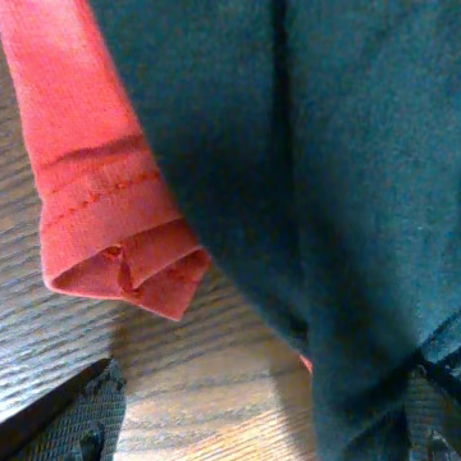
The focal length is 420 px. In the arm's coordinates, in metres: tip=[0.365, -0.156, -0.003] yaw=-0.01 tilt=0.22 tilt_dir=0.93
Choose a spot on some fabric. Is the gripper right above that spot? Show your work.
Fabric: at (121, 251)
Where the gripper would land: (260, 367)
Offset right in the image ≈ -0.029 m
Offset up in the image ≈ 0.033 m
Image right, in the arm's axes = (cos(yaw), sin(yaw)) = (cos(-0.01), sin(-0.01)) = (1.000, -0.010)
Image up, in the arm's axes = (-sin(yaw), cos(yaw)) = (0.010, 1.000)
Move = offset right · image right + offset up · image up = -0.029 · (1.000, -0.010) + 0.033 · (0.010, 1.000) = (-0.029, 0.033) m
Target = tip + move = (0.365, -0.156) + (-0.029, 0.033) = (0.336, -0.123) m
Distance to move = √((-0.029)² + 0.033²) = 0.044 m
Lined up (within 0.02 m)? 0.044 ≥ 0.02, so no
